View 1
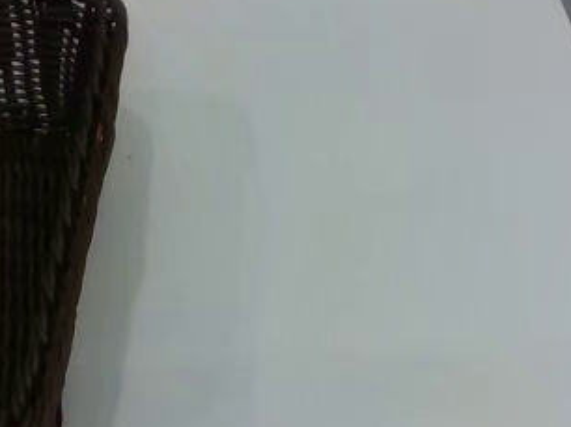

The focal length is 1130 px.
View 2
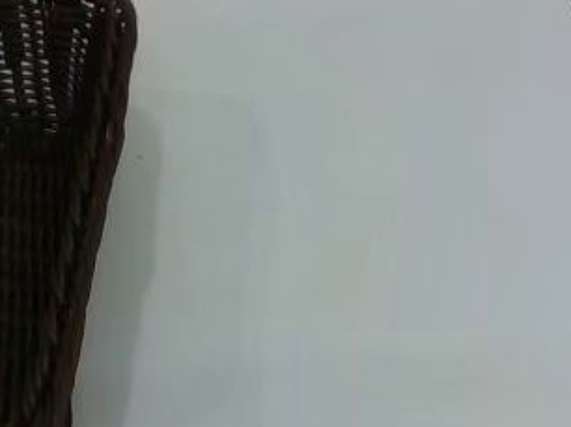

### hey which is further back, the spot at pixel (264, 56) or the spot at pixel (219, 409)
spot at pixel (264, 56)

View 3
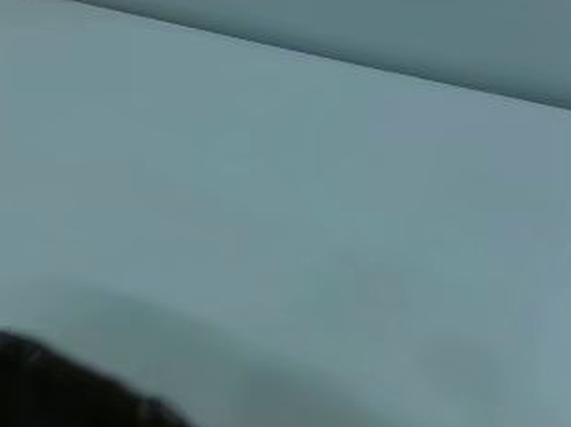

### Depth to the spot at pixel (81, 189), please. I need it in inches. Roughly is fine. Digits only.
30

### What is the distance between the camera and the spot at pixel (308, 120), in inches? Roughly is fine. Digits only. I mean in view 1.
26

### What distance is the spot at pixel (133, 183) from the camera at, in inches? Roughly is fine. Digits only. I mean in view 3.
30

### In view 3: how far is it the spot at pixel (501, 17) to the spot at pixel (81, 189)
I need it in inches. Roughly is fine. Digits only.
11

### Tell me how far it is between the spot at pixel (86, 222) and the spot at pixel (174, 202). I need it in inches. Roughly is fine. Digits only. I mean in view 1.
4

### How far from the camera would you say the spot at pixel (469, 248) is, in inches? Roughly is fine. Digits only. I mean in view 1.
24

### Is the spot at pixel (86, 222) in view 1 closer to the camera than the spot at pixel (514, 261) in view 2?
yes

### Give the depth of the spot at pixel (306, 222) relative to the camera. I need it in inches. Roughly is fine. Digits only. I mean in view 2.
24

